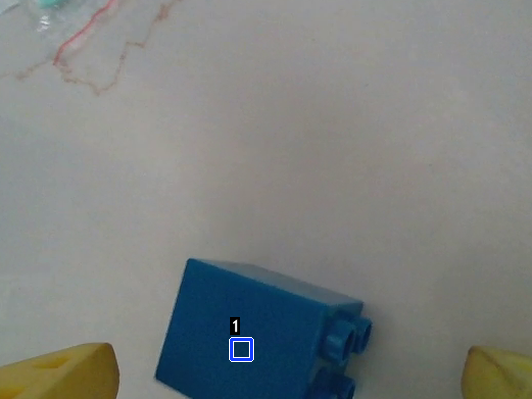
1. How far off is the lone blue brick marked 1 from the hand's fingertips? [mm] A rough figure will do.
approximately 13 mm
